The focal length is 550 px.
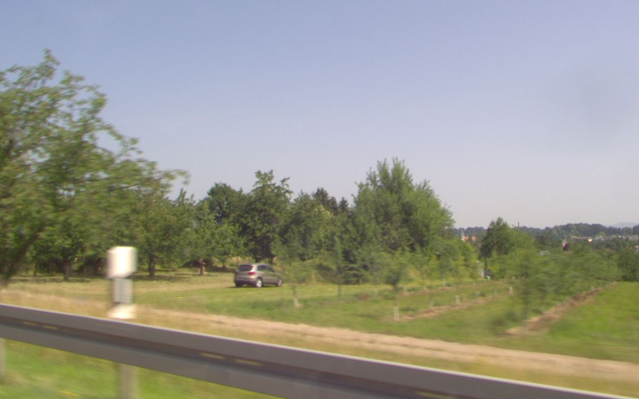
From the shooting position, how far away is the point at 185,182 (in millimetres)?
14438

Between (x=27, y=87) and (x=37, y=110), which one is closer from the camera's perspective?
(x=37, y=110)

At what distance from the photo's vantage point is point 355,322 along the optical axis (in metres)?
19.5

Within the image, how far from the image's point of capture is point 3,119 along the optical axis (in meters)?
16.0

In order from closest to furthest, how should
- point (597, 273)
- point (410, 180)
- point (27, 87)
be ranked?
point (27, 87)
point (597, 273)
point (410, 180)

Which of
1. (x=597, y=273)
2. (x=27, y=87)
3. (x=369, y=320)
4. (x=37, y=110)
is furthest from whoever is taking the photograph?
(x=597, y=273)

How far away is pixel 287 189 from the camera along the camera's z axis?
55.2 m

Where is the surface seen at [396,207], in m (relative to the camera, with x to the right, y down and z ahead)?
(7.93, 0.77, 55.54)

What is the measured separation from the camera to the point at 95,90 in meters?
15.1

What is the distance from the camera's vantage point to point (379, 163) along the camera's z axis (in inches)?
2388

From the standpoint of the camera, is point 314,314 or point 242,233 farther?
point 242,233

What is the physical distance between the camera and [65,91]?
47.6ft

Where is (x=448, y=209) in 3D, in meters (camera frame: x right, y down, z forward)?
(13.94, 1.02, 58.67)

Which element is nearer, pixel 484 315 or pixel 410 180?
pixel 484 315

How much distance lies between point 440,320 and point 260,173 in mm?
34371

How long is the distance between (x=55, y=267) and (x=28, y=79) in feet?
117

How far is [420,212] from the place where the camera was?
180 feet

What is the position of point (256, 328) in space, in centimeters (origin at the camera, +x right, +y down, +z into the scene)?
(-213, 425, 1895)

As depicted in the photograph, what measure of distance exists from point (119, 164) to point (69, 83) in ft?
9.31

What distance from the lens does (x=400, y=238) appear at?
4905 cm

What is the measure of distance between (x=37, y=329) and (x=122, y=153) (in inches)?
392

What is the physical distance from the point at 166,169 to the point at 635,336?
16356 millimetres

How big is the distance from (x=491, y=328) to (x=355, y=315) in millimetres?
5751
